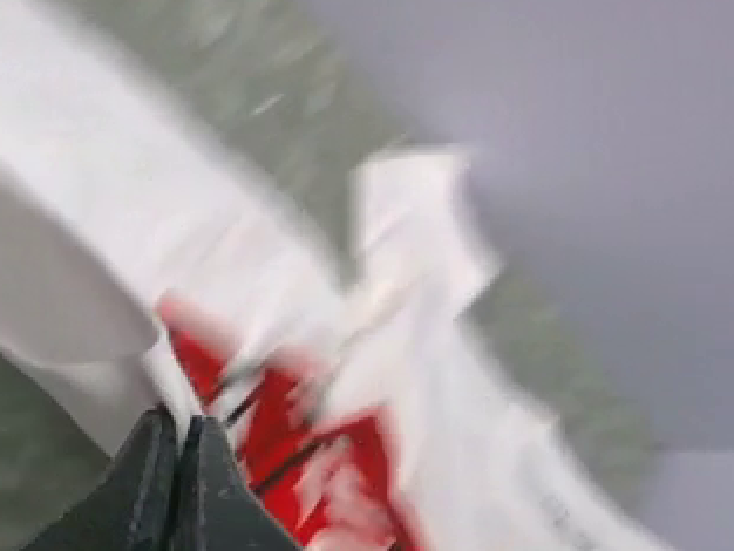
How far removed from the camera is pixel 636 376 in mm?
940

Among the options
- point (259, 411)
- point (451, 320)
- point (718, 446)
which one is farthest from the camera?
point (718, 446)

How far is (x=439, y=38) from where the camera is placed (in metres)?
0.666

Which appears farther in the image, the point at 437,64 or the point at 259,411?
the point at 437,64

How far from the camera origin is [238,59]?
61.2cm

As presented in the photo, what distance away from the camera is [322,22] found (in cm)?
68.2

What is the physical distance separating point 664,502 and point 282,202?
59.1 centimetres

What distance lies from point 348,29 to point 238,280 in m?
0.215

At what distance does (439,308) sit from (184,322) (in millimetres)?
246

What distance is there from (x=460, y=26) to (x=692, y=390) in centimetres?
46.4

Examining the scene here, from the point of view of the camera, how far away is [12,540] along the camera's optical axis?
44.8 centimetres

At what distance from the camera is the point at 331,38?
27.07 inches

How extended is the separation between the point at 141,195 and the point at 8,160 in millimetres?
88

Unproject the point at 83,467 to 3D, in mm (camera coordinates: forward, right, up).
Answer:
(486, -156, -106)

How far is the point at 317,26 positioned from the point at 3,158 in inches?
11.17

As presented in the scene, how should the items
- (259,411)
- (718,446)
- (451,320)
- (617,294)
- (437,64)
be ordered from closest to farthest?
(259,411) < (437,64) < (451,320) < (617,294) < (718,446)

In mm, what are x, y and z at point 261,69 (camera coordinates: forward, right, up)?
(627, -72, 140)

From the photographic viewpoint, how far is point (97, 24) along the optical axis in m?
0.528

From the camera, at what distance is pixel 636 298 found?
83.9 cm

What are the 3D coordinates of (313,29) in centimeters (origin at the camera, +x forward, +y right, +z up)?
(67.2, -4.0, 17.7)

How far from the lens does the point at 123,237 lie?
525mm
